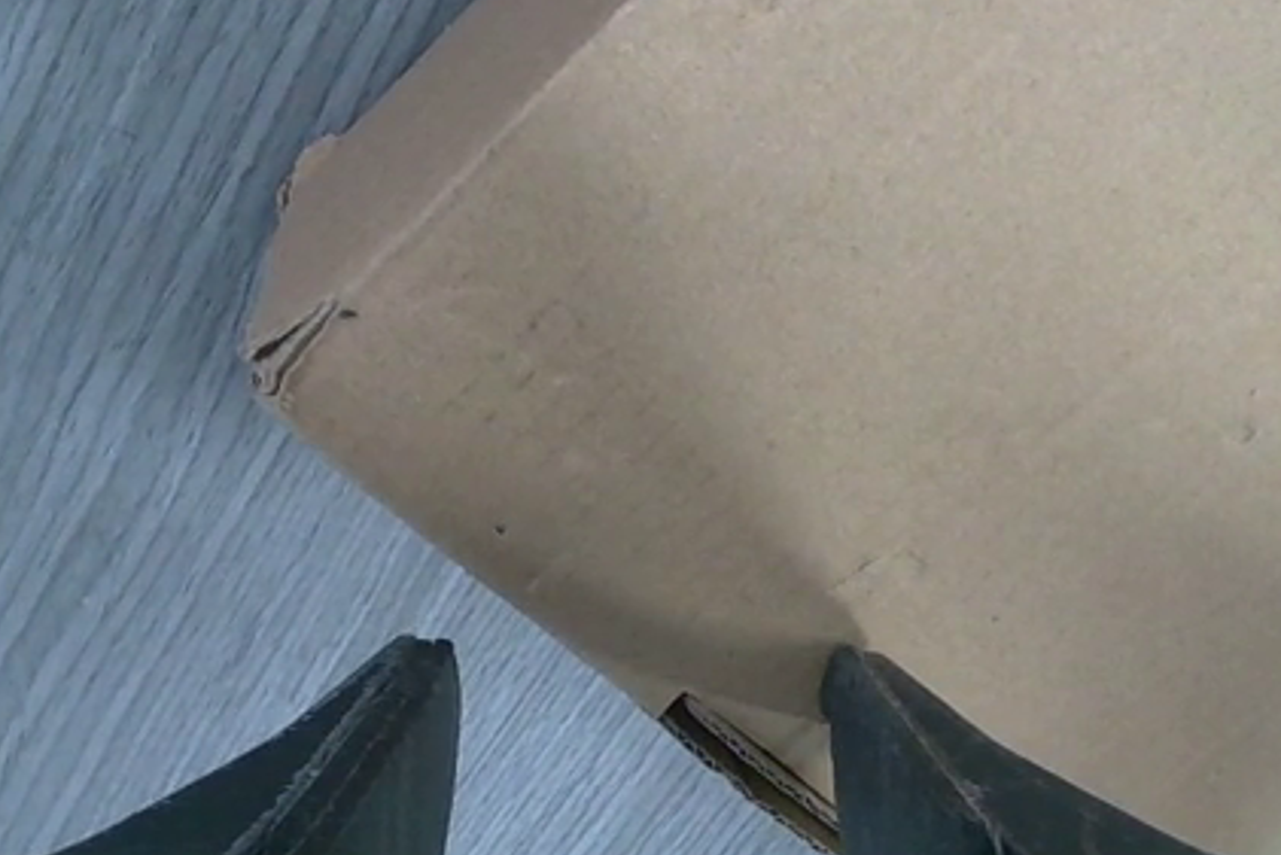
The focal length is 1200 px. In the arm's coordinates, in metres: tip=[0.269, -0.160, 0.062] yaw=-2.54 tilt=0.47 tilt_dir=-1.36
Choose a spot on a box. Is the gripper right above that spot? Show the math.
Box: at (1023, 241)
Where the gripper would land: (639, 670)
Error right in the image ≈ 0.040 m
Error up in the image ≈ 0.054 m
Image right, in the arm's axes = (cos(yaw), sin(yaw)) = (cos(-2.54), sin(-2.54)) = (-0.824, -0.566)
Image up, in the arm's axes = (-sin(yaw), cos(yaw)) = (0.566, -0.824)
Move = error right × image right + error up × image up = 0.040 × (-0.824, -0.566) + 0.054 × (0.566, -0.824) = (-0.002, -0.067) m
New position = tip + move = (0.269, -0.160) + (-0.002, -0.067) = (0.267, -0.227) m
Length of the move = √((-0.002)² + (-0.067)²) = 0.067 m
Lined up (within 0.02 m)? 0.067 ≥ 0.02, so no
